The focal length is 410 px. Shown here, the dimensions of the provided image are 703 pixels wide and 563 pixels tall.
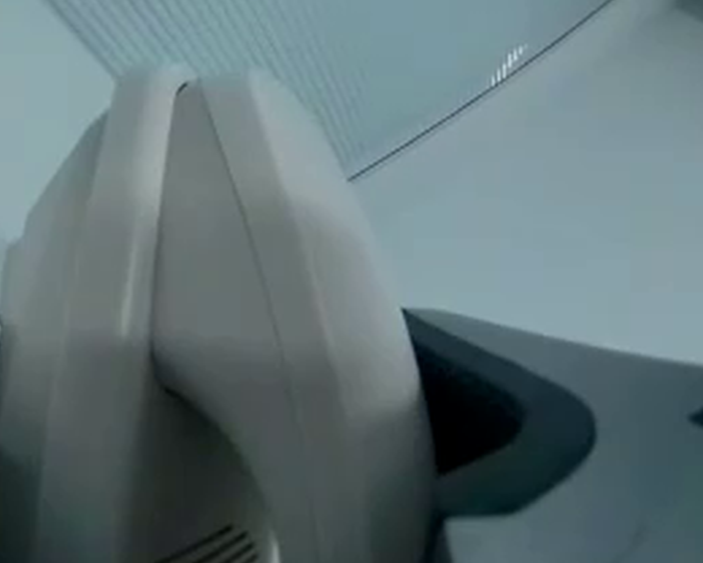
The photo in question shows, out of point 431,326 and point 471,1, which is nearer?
point 431,326

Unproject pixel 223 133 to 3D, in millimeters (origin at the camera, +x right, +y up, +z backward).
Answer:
(-30, 35, -93)

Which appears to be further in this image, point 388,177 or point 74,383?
point 388,177

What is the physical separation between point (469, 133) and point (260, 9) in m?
0.695

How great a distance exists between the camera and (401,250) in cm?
109.2

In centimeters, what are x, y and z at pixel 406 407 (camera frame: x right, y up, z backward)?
(1.2, -2.7, -9.8)

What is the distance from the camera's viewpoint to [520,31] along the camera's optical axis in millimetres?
1029

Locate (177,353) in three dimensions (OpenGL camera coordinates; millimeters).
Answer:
(-36, -17, -87)

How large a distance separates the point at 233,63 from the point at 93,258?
2.450 feet

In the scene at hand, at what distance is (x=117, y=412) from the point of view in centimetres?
8.1

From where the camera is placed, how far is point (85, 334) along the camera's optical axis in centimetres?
8.0

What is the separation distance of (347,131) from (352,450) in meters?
0.997

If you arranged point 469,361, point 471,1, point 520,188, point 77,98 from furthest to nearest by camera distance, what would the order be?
point 520,188, point 471,1, point 77,98, point 469,361

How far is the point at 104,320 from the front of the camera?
8.2cm

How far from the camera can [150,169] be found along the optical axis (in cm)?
9.0

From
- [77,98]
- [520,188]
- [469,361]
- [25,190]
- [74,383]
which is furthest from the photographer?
[520,188]

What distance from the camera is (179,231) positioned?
9.1 centimetres

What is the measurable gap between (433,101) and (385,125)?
15.5 cm

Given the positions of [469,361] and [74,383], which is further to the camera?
[469,361]

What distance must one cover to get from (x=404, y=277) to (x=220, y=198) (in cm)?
100.1

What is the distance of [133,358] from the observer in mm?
84

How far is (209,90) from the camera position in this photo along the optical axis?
9.5 cm

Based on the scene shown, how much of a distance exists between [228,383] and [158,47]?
0.719 metres
